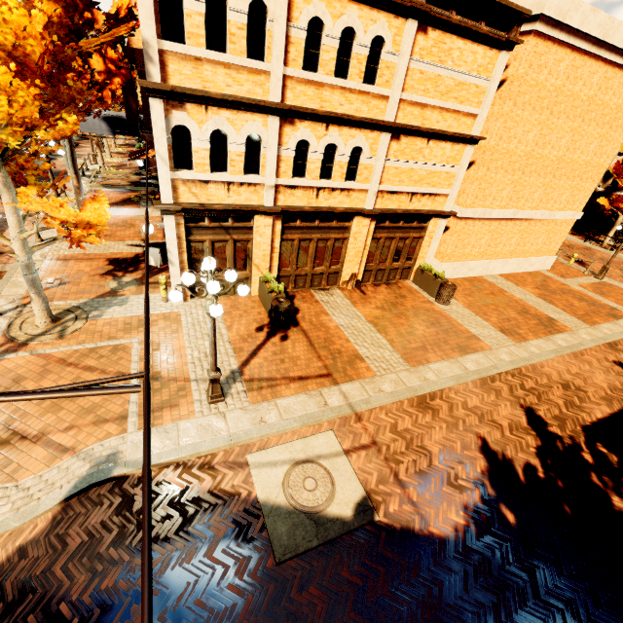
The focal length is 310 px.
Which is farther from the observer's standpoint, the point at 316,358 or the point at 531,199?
the point at 531,199

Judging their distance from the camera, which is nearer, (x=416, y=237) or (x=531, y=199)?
(x=416, y=237)

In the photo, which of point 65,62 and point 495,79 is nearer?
point 65,62

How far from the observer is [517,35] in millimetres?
10117

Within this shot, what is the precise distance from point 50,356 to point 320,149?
9.62 m

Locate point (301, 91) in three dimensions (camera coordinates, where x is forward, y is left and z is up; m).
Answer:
(8.80, 0.29, 6.23)

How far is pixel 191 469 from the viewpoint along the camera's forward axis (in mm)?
6246

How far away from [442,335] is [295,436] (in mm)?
6954

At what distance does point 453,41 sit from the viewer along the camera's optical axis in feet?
31.8

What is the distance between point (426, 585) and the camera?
5.19 metres

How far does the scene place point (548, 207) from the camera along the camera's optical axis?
52.9 ft

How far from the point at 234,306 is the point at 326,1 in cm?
892

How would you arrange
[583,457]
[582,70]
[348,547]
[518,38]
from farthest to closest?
[582,70]
[518,38]
[583,457]
[348,547]

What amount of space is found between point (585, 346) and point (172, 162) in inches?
626

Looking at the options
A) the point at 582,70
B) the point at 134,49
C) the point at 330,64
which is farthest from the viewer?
the point at 134,49

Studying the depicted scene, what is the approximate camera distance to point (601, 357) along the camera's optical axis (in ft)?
38.9

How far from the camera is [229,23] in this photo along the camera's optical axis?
7.46 metres

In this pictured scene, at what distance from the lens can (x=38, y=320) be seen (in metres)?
8.76

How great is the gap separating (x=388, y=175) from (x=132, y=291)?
397 inches

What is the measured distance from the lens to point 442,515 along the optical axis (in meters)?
6.18

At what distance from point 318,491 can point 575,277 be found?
20.7m

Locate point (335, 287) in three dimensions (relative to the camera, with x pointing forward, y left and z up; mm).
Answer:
(13320, -1020, 1020)

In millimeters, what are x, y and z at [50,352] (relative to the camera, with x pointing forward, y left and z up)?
(8141, 6830, -1081)
